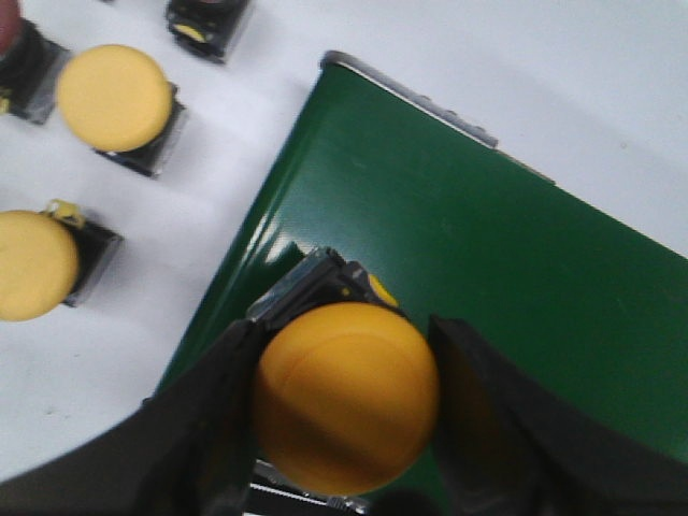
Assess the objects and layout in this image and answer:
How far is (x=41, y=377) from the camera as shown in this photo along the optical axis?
24.9 cm

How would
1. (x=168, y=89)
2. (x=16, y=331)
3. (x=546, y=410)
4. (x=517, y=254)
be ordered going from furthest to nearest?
(x=16, y=331) > (x=517, y=254) > (x=168, y=89) > (x=546, y=410)

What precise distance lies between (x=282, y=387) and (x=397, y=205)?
124mm

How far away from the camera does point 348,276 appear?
12.9cm

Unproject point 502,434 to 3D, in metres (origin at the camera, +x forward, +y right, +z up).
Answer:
(0.081, 0.024, -0.031)

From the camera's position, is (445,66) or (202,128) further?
(445,66)

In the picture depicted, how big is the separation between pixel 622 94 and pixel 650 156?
0.041 m

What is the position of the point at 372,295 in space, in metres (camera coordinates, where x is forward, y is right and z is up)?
(0.127, 0.007, -0.015)

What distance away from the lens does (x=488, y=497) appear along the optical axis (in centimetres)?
8.7

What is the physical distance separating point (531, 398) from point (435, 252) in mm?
133

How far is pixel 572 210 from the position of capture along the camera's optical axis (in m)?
0.228

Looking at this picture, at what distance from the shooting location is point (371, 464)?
100 mm

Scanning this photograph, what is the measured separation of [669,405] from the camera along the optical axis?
0.781ft

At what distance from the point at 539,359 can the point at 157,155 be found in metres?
0.188

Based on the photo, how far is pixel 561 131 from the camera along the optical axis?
1.000 feet

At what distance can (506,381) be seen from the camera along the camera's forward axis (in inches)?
3.56

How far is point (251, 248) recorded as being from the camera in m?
0.203

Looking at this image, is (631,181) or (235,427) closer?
(235,427)

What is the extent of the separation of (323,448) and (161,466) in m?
0.041

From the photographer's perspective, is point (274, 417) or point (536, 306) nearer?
point (274, 417)

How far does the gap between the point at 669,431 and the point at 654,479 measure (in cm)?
21.5

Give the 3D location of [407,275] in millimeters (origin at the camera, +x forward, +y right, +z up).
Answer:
(214, 26, -17)

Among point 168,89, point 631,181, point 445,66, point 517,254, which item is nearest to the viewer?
point 168,89
